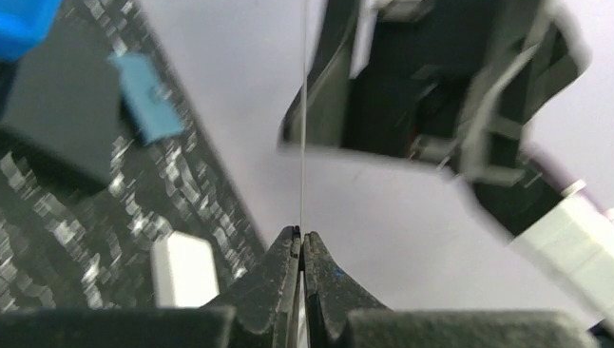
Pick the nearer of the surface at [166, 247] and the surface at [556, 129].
the surface at [166, 247]
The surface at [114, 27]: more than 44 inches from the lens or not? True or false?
false
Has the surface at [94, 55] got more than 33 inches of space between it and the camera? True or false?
false
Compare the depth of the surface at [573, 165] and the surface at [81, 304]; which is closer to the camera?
the surface at [81, 304]
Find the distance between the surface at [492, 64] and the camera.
7.5 inches
